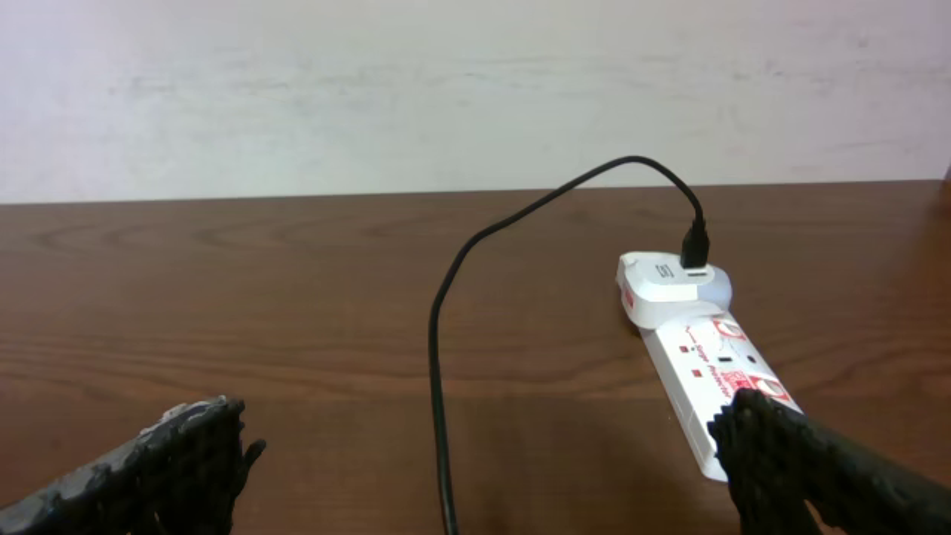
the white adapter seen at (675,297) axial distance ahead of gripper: 215 mm
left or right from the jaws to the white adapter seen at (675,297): right
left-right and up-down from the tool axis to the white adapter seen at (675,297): right: 136 mm and down: 84 mm
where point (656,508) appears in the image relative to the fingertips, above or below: below
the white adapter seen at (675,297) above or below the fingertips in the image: above
